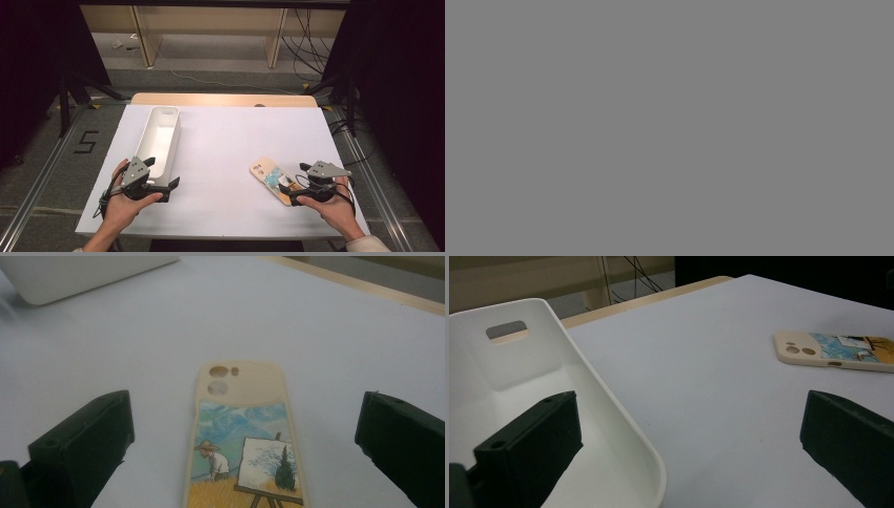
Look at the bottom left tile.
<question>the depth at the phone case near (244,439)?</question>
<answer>~0.167 m</answer>
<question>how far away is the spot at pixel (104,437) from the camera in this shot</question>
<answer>~0.067 m</answer>
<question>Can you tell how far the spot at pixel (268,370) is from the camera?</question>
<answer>~0.223 m</answer>
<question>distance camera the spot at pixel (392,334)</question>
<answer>~0.284 m</answer>
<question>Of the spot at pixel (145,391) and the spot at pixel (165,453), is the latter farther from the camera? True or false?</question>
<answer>false</answer>
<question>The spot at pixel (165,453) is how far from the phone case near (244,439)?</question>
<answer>~0.063 m</answer>
